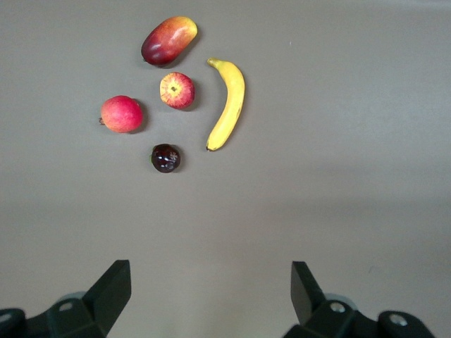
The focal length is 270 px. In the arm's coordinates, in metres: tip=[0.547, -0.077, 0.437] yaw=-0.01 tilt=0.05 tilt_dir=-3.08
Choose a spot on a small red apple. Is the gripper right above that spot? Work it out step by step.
Small red apple: pixel (176, 86)
Going straight down, the gripper lands at: (233, 181)
Gap right in the image ≈ -0.103 m
Gap up in the image ≈ 0.195 m
Image right, in the arm's axes = (cos(yaw), sin(yaw)) = (cos(-0.01), sin(-0.01)) = (1.000, -0.010)
Image up, in the arm's axes = (-sin(yaw), cos(yaw)) = (0.010, 1.000)
Move = gap right · image right + gap up · image up = -0.103 · (1.000, -0.010) + 0.195 · (0.010, 1.000) = (-0.101, 0.196) m
New position = tip + move = (0.547, -0.077) + (-0.101, 0.196) = (0.446, 0.119) m
Length of the move = √((-0.101)² + 0.196²) = 0.220 m
Lined up (within 0.02 m)? 0.220 ≥ 0.02, so no
